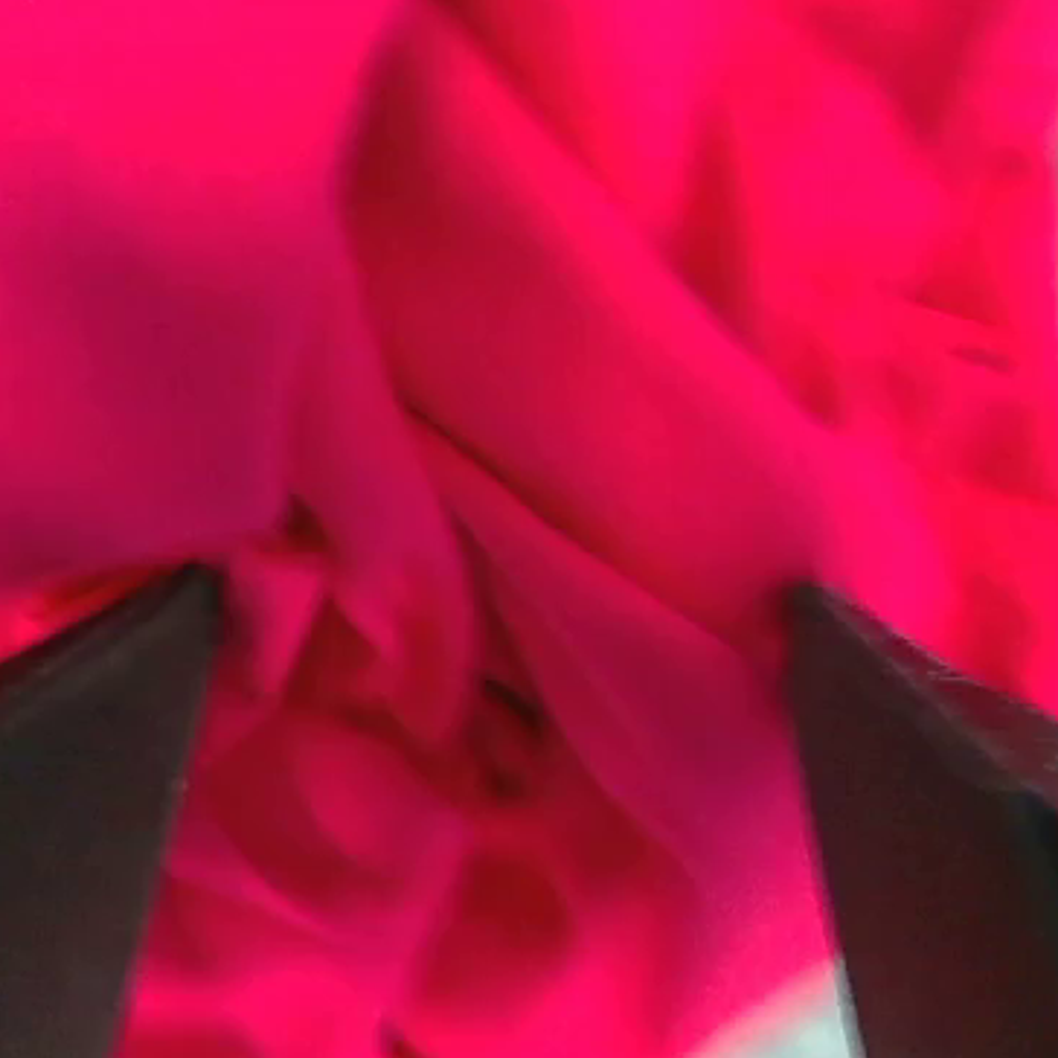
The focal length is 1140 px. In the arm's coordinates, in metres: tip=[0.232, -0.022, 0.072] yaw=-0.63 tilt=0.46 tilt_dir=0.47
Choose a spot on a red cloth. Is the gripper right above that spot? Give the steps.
Red cloth: at (475, 204)
Where the gripper would land: (494, 601)
Gap right in the picture: about -0.001 m
Gap up in the picture: about 0.052 m
Picture right, in the arm's axes = (cos(yaw), sin(yaw)) = (cos(-0.63), sin(-0.63)) = (0.808, -0.589)
Picture up, in the arm's axes = (-sin(yaw), cos(yaw)) = (0.589, 0.808)
Move = gap right * picture right + gap up * picture up = -0.001 * (0.808, -0.589) + 0.052 * (0.589, 0.808) = (0.030, 0.043) m
Target = tip + move = (0.232, -0.022) + (0.030, 0.043) = (0.262, 0.021) m
Length of the move = sqrt(0.030^2 + 0.043^2) = 0.052 m
Lined up (within 0.02 m)? 0.052 >= 0.02, so no
